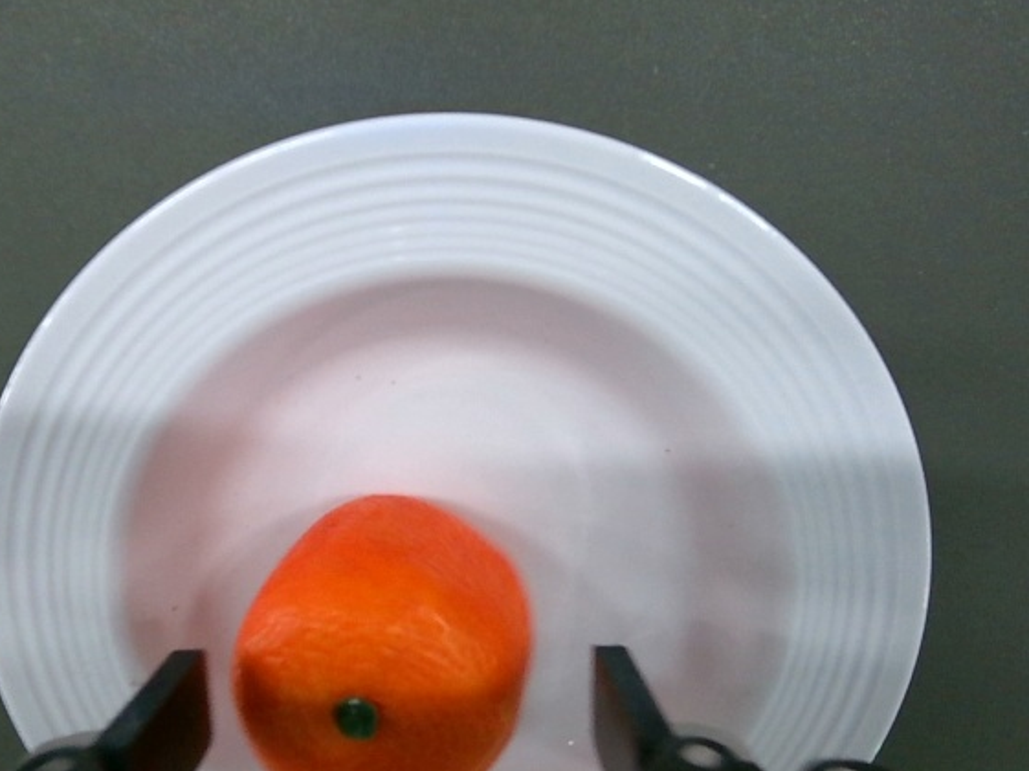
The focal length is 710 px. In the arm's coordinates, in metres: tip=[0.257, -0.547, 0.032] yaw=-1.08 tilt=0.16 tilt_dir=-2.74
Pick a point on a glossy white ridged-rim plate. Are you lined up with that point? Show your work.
Glossy white ridged-rim plate: at (131, 351)
Where the gripper would land: (402, 699)
Error right in the picture ≈ -0.057 m
Error up in the picture ≈ 0.080 m
Picture right, in the arm's axes = (cos(yaw), sin(yaw)) = (cos(-1.08), sin(-1.08)) = (0.471, -0.882)
Picture up, in the arm's axes = (-sin(yaw), cos(yaw)) = (0.882, 0.471)
Move = error right × picture right + error up × picture up = -0.057 × (0.471, -0.882) + 0.080 × (0.882, 0.471) = (0.044, 0.088) m
New position = tip + move = (0.257, -0.547) + (0.044, 0.088) = (0.301, -0.459) m
Distance to move = √(0.044² + 0.088²) = 0.098 m
Lined up (within 0.02 m)? 0.098 ≥ 0.02, so no
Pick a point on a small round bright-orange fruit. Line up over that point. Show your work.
Small round bright-orange fruit: at (386, 674)
Where the gripper would land: (402, 699)
Error right in the picture ≈ -0.001 m
Error up in the picture ≈ 0.022 m
Picture right, in the arm's axes = (cos(yaw), sin(yaw)) = (cos(-1.08), sin(-1.08)) = (0.471, -0.882)
Picture up, in the arm's axes = (-sin(yaw), cos(yaw)) = (0.882, 0.471)
Move = error right × picture right + error up × picture up = -0.001 × (0.471, -0.882) + 0.022 × (0.882, 0.471) = (0.019, 0.011) m
New position = tip + move = (0.257, -0.547) + (0.019, 0.011) = (0.276, -0.536) m
Distance to move = √(0.019² + 0.011²) = 0.022 m
Lined up before moving (within 0.02 m)? 0.022 ≥ 0.02, so no
